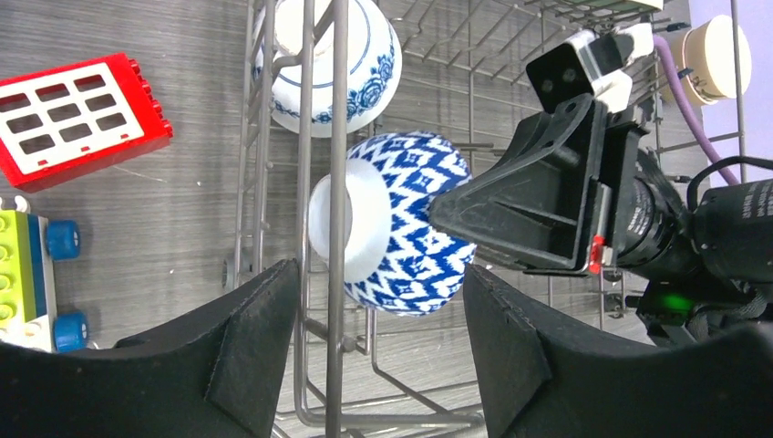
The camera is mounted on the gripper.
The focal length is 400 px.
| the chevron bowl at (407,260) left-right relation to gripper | right |
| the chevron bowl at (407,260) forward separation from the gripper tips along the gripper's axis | 3 centimetres |
